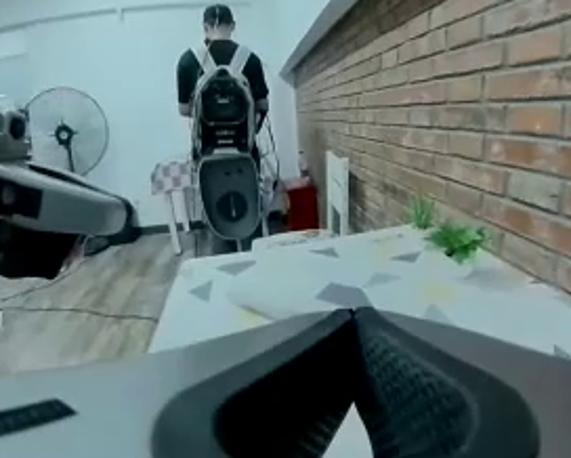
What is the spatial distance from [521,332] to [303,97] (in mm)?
2302

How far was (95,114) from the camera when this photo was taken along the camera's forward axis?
268.1cm

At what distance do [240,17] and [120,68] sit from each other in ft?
3.923

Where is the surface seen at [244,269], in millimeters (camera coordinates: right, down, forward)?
(-83, 83, 668)

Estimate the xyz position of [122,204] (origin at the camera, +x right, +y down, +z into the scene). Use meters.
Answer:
(-0.110, -0.013, 0.212)

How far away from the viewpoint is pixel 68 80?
8.574 feet

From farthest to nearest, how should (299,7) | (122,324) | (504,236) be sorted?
(122,324)
(299,7)
(504,236)

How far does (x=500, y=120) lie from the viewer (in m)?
0.450

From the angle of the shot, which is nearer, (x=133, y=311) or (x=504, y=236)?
(x=504, y=236)

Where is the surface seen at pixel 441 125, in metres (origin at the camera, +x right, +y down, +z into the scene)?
(0.353, -0.231, 0.635)

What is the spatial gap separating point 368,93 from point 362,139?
19.9 centimetres

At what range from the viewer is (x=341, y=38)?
48.73 inches

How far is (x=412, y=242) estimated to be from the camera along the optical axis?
2.172 ft

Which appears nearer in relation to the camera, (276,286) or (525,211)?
(525,211)

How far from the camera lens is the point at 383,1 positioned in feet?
2.569

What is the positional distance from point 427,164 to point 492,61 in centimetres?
33.1

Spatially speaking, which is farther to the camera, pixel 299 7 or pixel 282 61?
pixel 282 61

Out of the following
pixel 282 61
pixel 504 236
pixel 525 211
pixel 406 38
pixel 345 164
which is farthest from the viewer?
pixel 282 61

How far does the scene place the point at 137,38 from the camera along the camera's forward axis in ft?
8.343

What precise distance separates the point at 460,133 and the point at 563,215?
29.0 centimetres

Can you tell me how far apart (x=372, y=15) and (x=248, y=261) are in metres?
0.874

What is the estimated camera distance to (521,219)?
0.450m

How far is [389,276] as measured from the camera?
22.21 inches
